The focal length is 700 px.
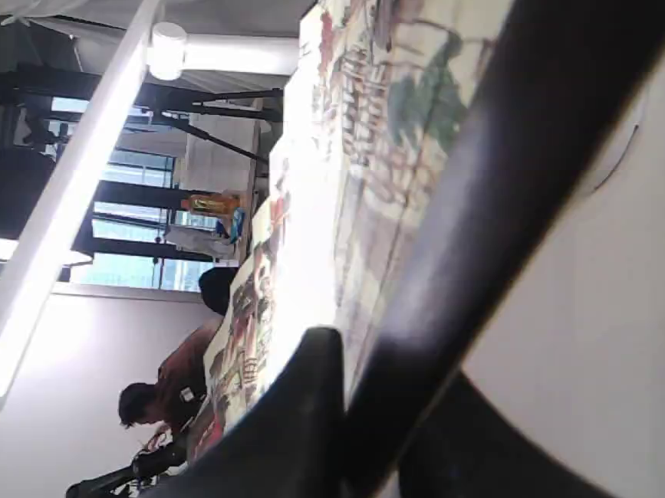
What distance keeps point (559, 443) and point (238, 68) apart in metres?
0.348

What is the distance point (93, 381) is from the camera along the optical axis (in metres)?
3.493

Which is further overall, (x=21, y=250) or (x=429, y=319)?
(x=21, y=250)

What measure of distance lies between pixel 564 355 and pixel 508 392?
0.091 m

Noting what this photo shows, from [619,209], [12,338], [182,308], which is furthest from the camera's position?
[182,308]

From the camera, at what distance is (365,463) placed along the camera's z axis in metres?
0.095

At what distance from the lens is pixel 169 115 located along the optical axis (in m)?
2.423

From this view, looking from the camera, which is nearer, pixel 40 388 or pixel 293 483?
pixel 293 483

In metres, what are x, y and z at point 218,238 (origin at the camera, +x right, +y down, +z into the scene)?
(-0.475, -0.044, 2.941)

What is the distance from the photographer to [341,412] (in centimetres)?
10.2

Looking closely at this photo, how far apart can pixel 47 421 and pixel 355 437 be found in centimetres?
361.5

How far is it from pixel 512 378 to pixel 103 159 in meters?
0.380

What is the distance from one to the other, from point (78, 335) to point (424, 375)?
12.349 ft

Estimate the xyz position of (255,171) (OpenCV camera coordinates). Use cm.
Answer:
(-29.7, -30.0, 268.9)

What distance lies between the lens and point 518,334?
0.576 m

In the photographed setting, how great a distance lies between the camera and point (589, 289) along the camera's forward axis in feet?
1.602

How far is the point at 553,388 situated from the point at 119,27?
2.249 meters

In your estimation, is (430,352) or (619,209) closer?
(430,352)

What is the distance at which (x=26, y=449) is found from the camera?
3.293 m

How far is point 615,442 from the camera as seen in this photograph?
1.477 feet

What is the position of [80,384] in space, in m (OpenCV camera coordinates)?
(-1.201, 0.648, 3.476)

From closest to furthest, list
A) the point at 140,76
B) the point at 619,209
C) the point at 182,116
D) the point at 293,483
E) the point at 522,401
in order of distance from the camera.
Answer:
the point at 293,483 → the point at 140,76 → the point at 619,209 → the point at 522,401 → the point at 182,116

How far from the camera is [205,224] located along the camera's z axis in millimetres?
3117
